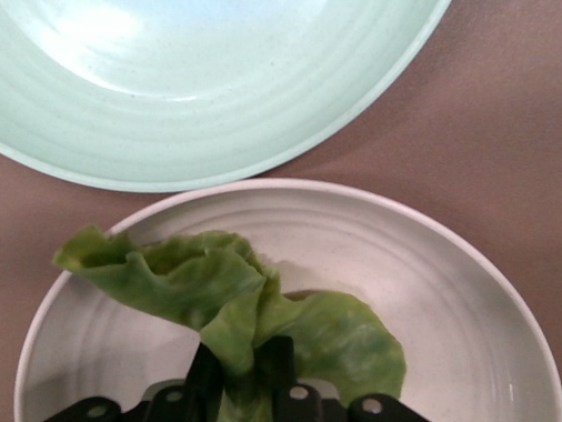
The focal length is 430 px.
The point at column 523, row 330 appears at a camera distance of 0.141 m.
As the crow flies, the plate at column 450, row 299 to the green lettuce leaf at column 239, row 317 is 0.073 m.
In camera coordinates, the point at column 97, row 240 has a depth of 0.133 m.
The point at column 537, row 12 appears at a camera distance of 0.142 m.
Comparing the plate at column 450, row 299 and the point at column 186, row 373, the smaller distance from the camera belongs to the plate at column 450, row 299.
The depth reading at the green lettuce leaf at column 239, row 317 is 0.138 m.
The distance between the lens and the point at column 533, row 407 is 0.151 m.
